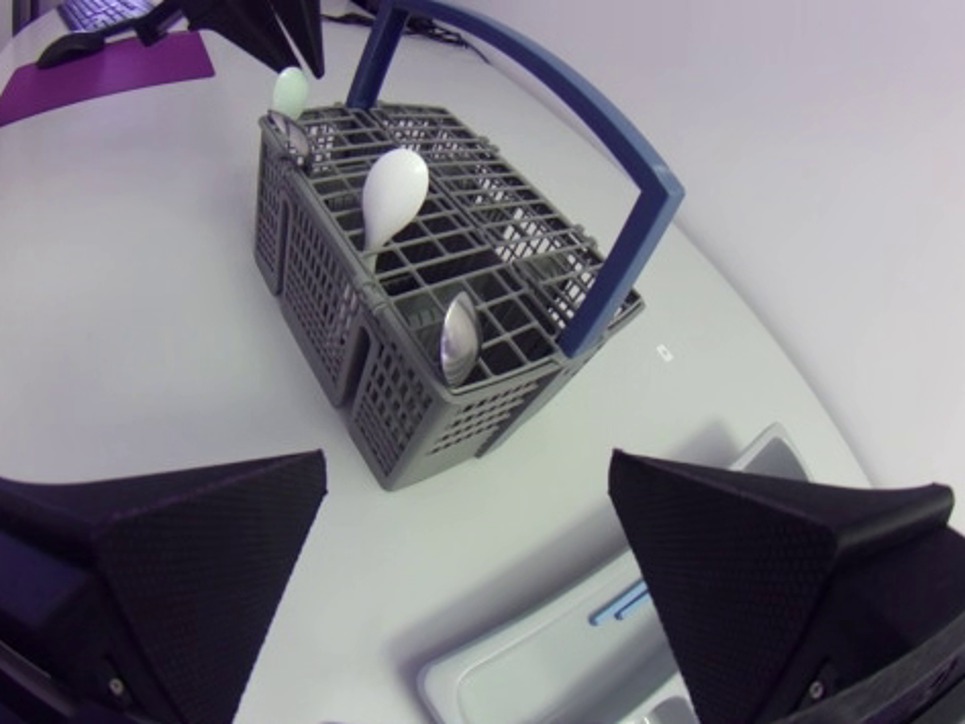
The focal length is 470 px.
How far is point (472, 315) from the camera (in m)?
0.163
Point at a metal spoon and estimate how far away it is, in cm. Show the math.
Location: (458, 335)
Edges: (460, 292), (460, 384)
Size in the image = 384 - 292 = 92 px
Actual size ≈ 3.4 cm
Depth = focal length × actual size / size in the image = 470 × 3.4 / 92 = 17.4 cm
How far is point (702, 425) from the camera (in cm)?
39.5
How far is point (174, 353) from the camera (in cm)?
25.5
